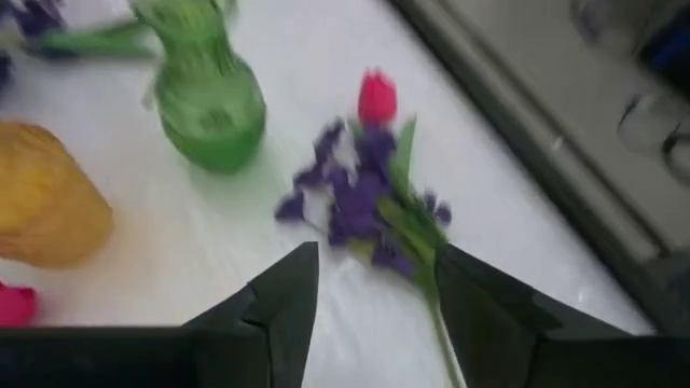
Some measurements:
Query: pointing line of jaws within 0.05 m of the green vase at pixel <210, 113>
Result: no
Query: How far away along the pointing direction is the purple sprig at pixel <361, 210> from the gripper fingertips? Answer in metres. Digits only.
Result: 0.148
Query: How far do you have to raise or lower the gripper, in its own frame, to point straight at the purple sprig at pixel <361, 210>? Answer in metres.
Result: down: 0.048
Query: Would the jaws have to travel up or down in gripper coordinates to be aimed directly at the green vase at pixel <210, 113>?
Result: up
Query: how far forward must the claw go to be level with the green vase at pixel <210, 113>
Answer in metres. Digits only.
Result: 0.124
